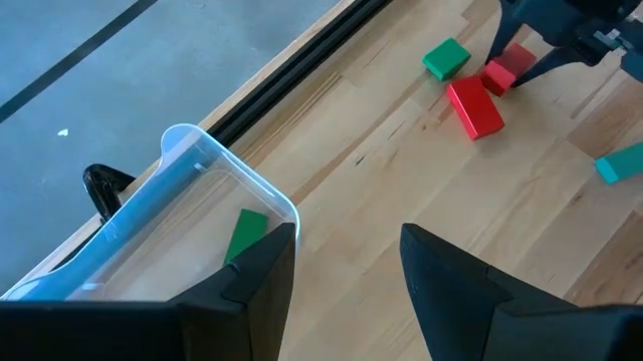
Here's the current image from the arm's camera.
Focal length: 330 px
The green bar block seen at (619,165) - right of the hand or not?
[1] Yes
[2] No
[1]

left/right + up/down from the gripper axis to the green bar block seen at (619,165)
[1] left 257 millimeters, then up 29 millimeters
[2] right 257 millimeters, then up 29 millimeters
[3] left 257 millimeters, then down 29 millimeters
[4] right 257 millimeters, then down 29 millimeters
[4]

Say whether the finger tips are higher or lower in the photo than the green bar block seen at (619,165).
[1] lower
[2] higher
[1]

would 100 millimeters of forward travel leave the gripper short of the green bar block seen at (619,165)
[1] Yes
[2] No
[1]

